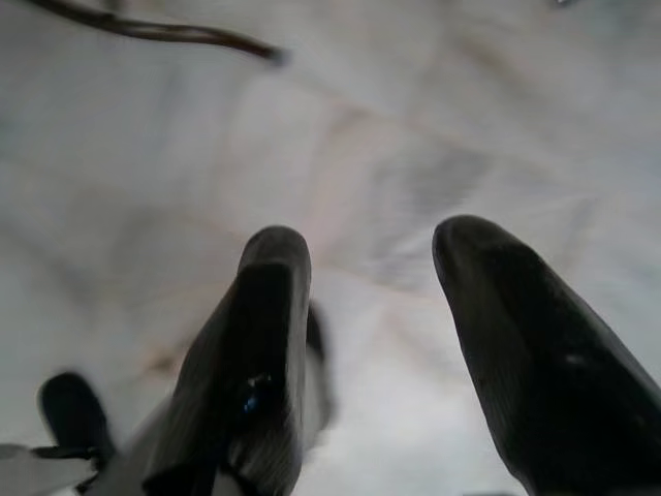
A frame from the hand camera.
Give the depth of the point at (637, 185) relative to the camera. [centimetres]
around 79.5 cm
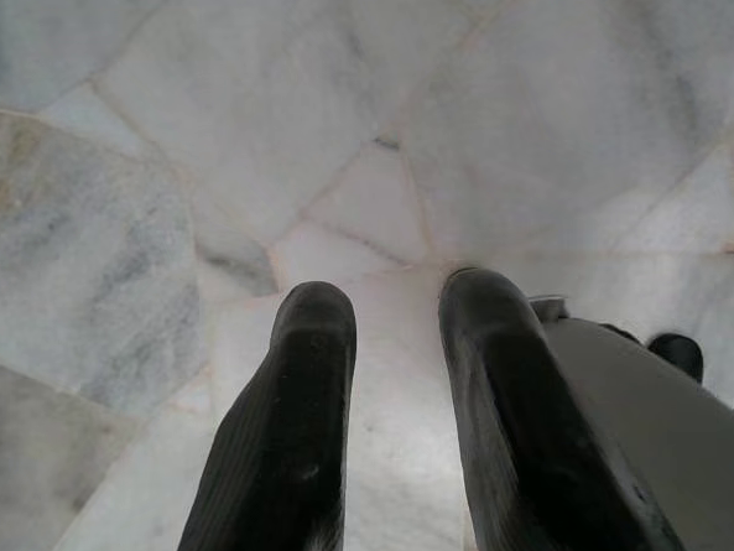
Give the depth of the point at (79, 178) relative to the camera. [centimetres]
around 66.3 cm
